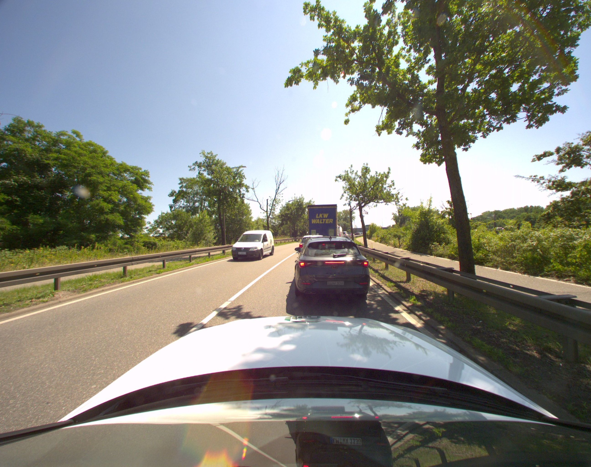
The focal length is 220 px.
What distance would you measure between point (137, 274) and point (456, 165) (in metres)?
10.5

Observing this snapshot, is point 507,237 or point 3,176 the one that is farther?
point 3,176

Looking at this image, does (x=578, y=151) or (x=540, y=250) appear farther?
(x=578, y=151)

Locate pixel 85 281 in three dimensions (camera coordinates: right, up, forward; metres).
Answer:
(-6.50, -1.49, 6.72)

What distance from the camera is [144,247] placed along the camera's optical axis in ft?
69.6

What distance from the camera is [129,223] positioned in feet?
67.4

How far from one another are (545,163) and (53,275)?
19.9m

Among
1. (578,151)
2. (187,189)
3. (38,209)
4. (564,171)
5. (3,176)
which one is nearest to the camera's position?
(578,151)

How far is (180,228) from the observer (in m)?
30.0

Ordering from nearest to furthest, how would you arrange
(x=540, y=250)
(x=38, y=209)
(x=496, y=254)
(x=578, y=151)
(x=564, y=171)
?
(x=540, y=250) < (x=496, y=254) < (x=578, y=151) < (x=564, y=171) < (x=38, y=209)

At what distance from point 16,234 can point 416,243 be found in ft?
86.3

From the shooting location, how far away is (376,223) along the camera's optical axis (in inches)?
1391

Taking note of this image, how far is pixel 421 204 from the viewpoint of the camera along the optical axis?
13312 mm

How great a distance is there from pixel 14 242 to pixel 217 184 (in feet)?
48.1

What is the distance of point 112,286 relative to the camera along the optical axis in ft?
20.8

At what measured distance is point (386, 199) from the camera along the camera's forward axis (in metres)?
14.2

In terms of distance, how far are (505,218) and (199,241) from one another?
26236mm

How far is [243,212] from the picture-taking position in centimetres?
3050

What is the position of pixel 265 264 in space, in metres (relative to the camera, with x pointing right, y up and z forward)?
(-1.74, -1.62, 11.36)

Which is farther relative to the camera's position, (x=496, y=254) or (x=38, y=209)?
(x=38, y=209)

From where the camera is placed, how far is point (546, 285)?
5.21 metres

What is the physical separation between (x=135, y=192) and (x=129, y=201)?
13.6 feet

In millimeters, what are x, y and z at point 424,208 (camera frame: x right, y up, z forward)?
(7725, 1436, 13709)
